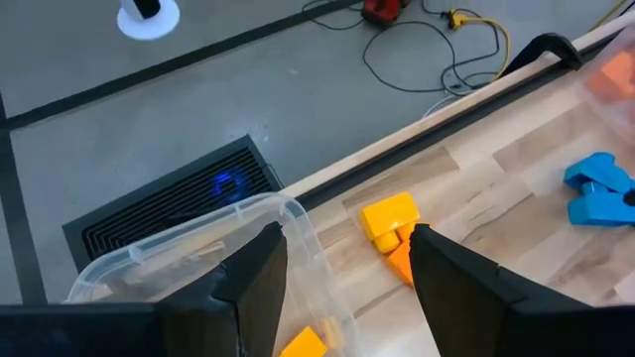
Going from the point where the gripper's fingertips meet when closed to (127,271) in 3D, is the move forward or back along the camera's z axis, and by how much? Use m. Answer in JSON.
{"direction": "forward", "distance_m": 0.146}

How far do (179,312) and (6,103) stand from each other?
1972 millimetres

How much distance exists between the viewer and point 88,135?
136.7 cm

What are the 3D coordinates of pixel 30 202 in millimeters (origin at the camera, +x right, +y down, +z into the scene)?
(-1149, 84, 1258)

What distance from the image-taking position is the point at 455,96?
4.936 ft

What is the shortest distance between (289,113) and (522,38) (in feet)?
4.232

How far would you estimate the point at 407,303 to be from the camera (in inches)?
15.10

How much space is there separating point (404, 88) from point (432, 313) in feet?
5.060

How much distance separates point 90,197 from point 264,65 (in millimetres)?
932

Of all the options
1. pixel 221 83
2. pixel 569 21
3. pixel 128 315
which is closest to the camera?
pixel 128 315

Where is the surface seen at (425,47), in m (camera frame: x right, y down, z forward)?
(0.527, -0.676, 1.606)

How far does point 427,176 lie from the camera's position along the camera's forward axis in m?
0.443

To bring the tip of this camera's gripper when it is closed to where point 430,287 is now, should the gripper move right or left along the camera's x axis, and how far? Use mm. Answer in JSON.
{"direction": "right", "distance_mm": 20}

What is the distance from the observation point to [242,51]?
155.4cm

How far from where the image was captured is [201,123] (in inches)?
55.31

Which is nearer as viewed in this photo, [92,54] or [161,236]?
[161,236]

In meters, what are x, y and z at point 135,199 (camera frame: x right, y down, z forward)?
(-0.422, 0.042, 0.728)

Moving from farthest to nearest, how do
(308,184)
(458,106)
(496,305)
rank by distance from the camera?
(458,106), (308,184), (496,305)

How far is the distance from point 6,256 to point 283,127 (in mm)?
1152

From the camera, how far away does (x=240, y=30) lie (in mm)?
1600

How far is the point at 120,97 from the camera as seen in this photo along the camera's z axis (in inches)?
56.58

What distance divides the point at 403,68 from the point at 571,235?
1.290m

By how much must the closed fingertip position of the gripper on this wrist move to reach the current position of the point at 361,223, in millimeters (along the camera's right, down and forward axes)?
(43, 35, 306)

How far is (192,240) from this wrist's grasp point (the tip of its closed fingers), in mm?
192

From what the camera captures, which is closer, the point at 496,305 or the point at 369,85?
the point at 496,305

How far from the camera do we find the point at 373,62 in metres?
1.558
